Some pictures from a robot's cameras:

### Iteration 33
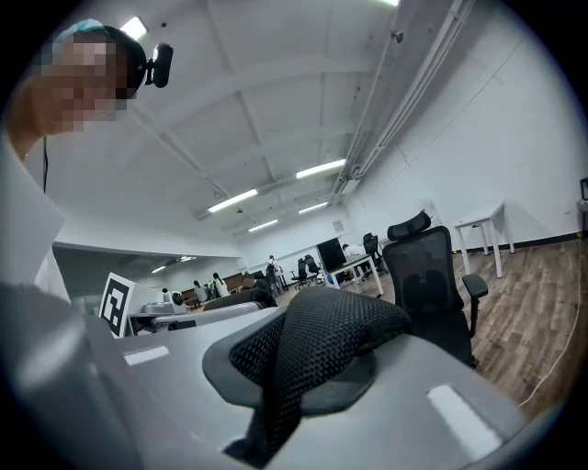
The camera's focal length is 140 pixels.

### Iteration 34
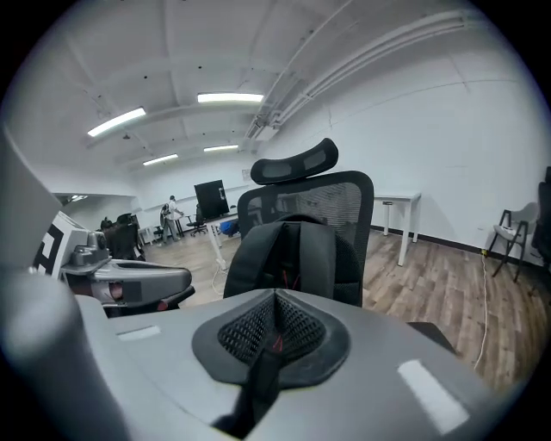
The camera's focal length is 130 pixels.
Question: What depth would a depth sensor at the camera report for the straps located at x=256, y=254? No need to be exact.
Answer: 0.3 meters

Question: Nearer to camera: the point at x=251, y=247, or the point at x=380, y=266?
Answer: the point at x=251, y=247

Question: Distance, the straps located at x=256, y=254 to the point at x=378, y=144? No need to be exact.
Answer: 2.5 meters

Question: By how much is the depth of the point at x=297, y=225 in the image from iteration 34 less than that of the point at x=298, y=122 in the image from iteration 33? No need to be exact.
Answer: 2.2 meters

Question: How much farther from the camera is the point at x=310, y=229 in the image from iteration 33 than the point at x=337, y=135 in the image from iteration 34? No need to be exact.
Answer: 3.3 meters

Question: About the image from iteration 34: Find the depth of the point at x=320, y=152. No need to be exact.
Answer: 0.4 meters

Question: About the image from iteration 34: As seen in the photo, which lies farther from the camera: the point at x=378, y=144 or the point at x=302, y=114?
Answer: the point at x=302, y=114

